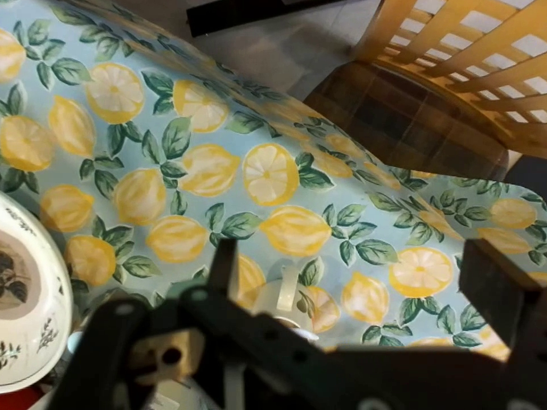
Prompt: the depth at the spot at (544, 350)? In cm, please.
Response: 9

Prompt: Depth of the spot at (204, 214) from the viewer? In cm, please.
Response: 56

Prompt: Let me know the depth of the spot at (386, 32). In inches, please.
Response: 22

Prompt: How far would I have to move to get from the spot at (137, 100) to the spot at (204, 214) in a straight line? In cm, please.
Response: 17

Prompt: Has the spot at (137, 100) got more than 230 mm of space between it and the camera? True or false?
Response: True.

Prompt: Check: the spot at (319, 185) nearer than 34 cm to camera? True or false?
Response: False.

